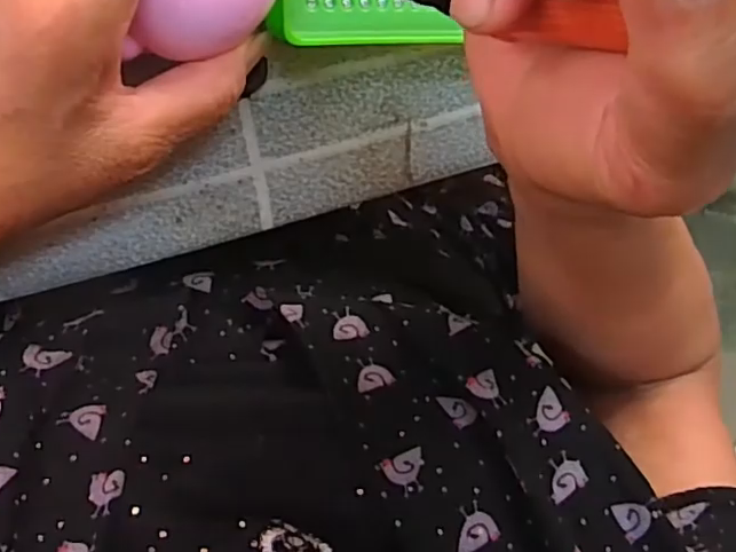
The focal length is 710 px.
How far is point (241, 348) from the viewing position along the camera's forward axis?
0.790ft

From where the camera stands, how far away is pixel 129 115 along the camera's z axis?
18.0 cm

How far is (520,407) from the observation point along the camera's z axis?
221mm

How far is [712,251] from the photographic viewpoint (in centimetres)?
59.9

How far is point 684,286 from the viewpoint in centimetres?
25.1

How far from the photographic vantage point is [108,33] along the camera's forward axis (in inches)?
6.07

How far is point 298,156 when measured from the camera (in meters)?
0.264

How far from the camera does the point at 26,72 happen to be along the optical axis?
146mm
